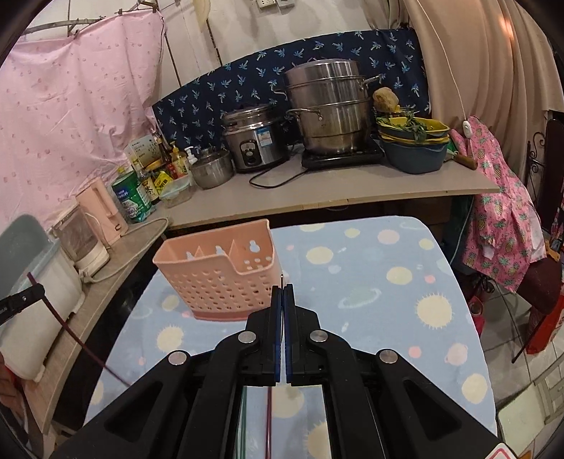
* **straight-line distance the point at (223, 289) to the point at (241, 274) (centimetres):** 4.5
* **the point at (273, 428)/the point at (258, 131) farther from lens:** point at (258, 131)
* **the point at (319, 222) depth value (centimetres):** 59.2
